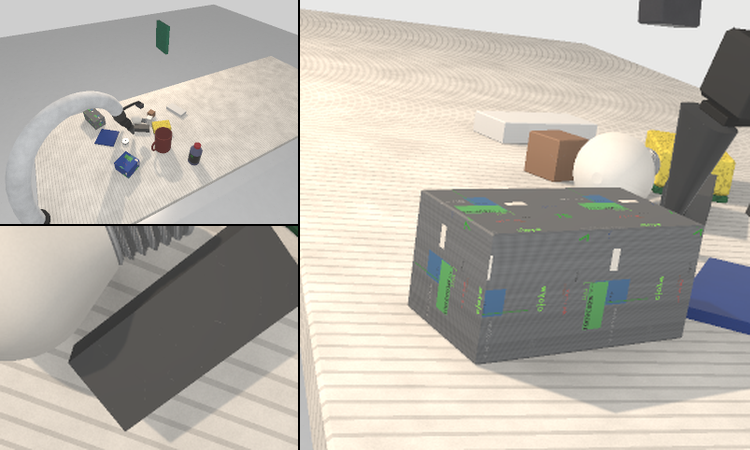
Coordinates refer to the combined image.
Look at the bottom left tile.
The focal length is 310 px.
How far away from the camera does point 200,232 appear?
5.18 inches

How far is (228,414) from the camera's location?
0.152 meters

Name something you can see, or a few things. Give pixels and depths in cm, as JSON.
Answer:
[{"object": "block", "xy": [191, 319], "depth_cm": 11.1}, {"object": "bulb", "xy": [34, 254], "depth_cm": 7.2}]

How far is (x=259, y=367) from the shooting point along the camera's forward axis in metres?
0.149

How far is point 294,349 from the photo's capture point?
0.493 ft

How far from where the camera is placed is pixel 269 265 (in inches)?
4.38
